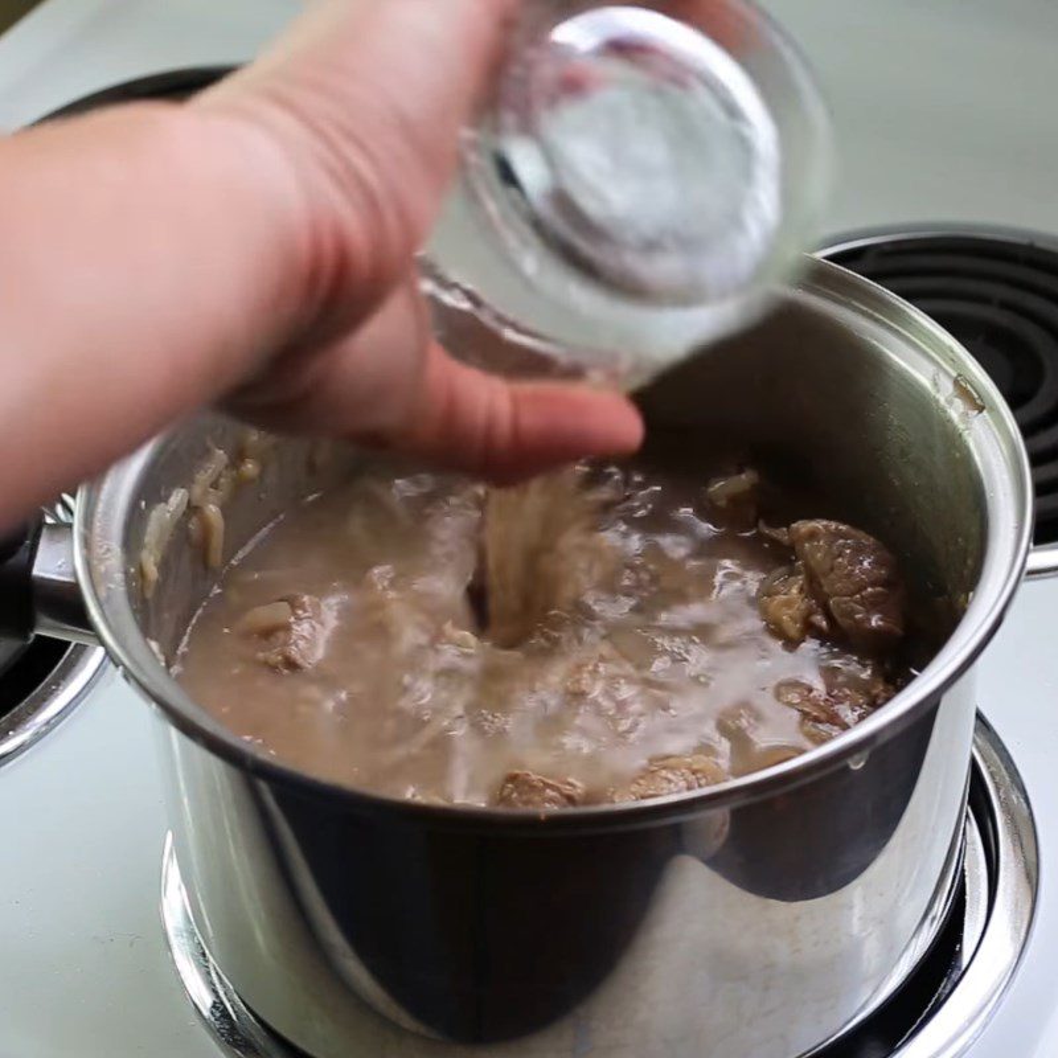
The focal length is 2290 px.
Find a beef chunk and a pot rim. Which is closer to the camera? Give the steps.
Beef chunk: pixel (852, 582), depth ≈ 59.5 cm
Pot rim: pixel (729, 794), depth ≈ 42.0 cm
Comparison: 42.0 < 59.5
Closer to the camera: pot rim
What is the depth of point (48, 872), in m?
0.559
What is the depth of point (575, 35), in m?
0.486
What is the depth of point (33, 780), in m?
0.579
